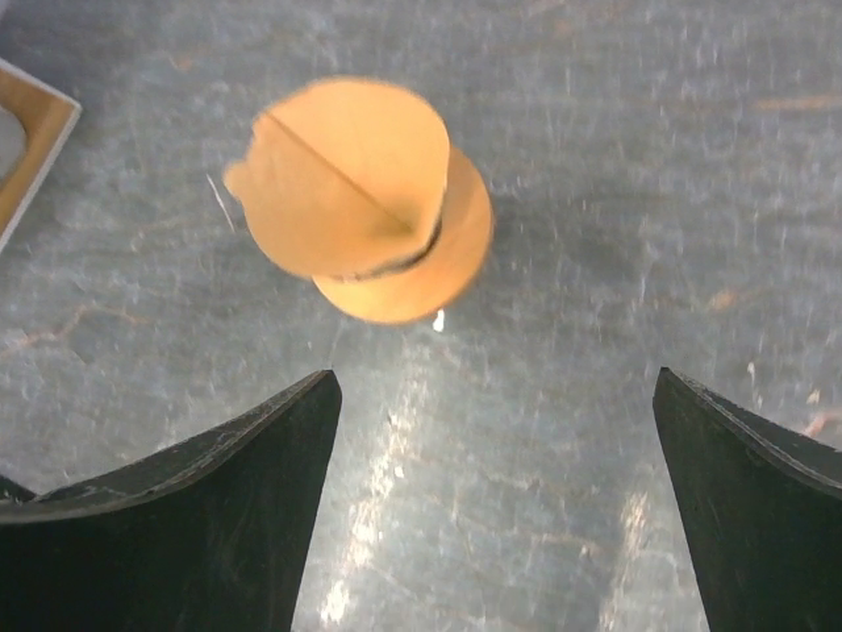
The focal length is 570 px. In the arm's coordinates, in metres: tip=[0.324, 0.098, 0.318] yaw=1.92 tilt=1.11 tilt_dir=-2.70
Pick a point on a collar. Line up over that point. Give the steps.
Collar: pixel (454, 257)
Spot straight below the gripper: (568, 423)
Gap right in the picture ≈ -0.054 m
Gap up in the picture ≈ 0.091 m
Picture right, in the arm's axes = (cos(yaw), sin(yaw)) = (cos(1.92), sin(1.92)) = (-0.342, 0.940)
Picture up, in the arm's axes = (-sin(yaw), cos(yaw)) = (-0.940, -0.342)
Move = gap right * picture right + gap up * picture up = -0.054 * (-0.342, 0.940) + 0.091 * (-0.940, -0.342) = (-0.067, -0.082) m
Target = tip + move = (0.324, 0.098) + (-0.067, -0.082) = (0.257, 0.016) m
Length of the move = sqrt((-0.067)^2 + (-0.082)^2) = 0.106 m
Lined up already (within 0.02 m)? 0.106 >= 0.02, so no
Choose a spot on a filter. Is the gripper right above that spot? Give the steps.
Filter: pixel (347, 173)
Spot straight below the gripper: (568, 423)
Gap right in the picture ≈ -0.101 m
Gap up in the picture ≈ 0.125 m
Picture right, in the arm's axes = (cos(yaw), sin(yaw)) = (cos(1.92), sin(1.92)) = (-0.342, 0.940)
Picture up, in the arm's axes = (-sin(yaw), cos(yaw)) = (-0.940, -0.342)
Move = gap right * picture right + gap up * picture up = -0.101 * (-0.342, 0.940) + 0.125 * (-0.940, -0.342) = (-0.083, -0.138) m
Target = tip + move = (0.324, 0.098) + (-0.083, -0.138) = (0.241, -0.040) m
Length of the move = sqrt((-0.083)^2 + (-0.138)^2) = 0.161 m
Lined up (within 0.02 m)? 0.161 >= 0.02, so no
